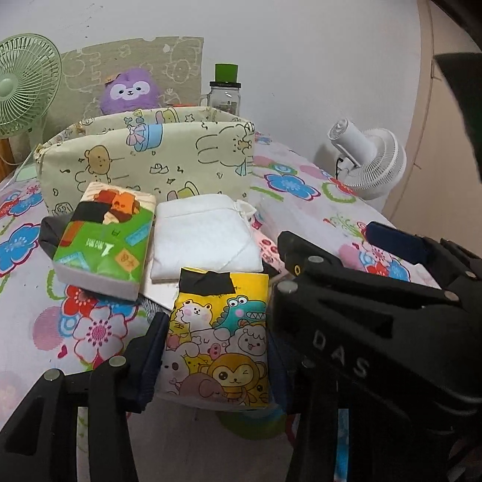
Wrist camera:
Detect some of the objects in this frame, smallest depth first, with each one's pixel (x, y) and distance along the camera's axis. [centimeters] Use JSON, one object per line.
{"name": "white folded cloth", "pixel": [210, 232], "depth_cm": 15.0}
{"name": "purple plush toy", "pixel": [133, 89], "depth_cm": 38.2}
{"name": "glass jar", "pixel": [223, 96], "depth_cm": 41.4}
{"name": "white electric fan", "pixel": [373, 162], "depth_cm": 54.3}

